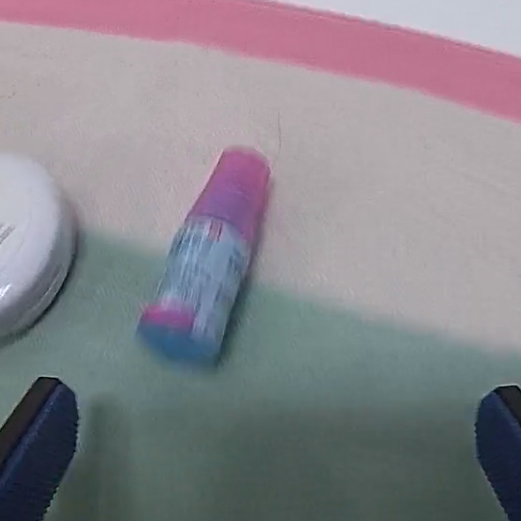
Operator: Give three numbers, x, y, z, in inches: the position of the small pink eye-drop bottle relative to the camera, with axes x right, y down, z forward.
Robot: (-0.8, 0.8, 5.0)
